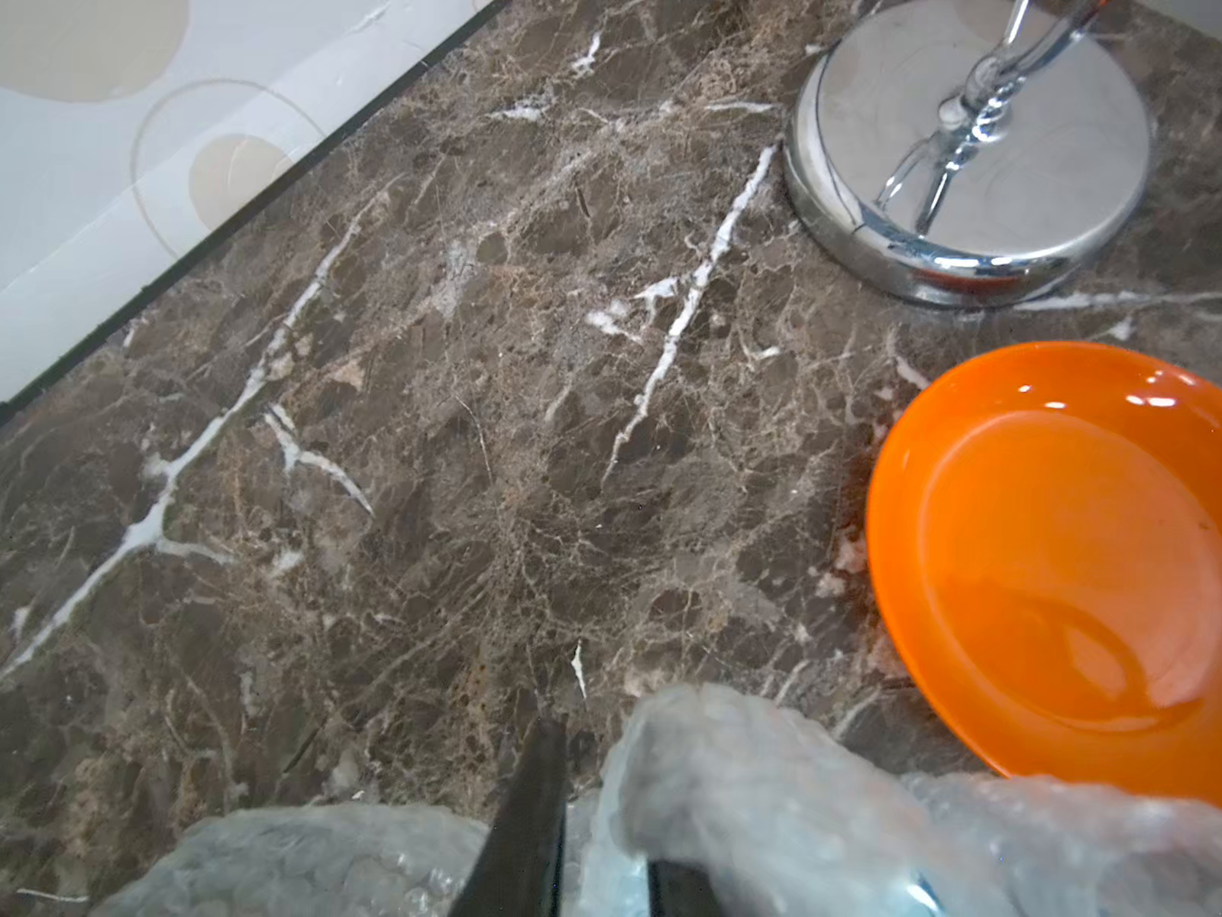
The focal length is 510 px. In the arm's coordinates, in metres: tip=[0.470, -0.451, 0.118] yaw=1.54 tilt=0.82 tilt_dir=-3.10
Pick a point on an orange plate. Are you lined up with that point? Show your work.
Orange plate: at (1107, 536)
Going straight down, the gripper lands at: (625, 705)
Offset right in the image ≈ 0.172 m
Offset up in the image ≈ 0.052 m
Image right, in the arm's axes = (cos(yaw), sin(yaw)) = (cos(1.54), sin(1.54)) = (0.031, 1.000)
Image up, in the arm's axes = (-sin(yaw), cos(yaw)) = (-1.000, 0.031)
Move = offset right · image right + offset up · image up = 0.172 · (0.031, 1.000) + 0.052 · (-1.000, 0.031) = (-0.047, 0.174) m
Goal = tip + move = (0.470, -0.451) + (-0.047, 0.174) = (0.423, -0.277) m
Length of the move = √((-0.047)² + 0.174²) = 0.180 m
Lined up (within 0.02 m)? 0.180 ≥ 0.02, so no
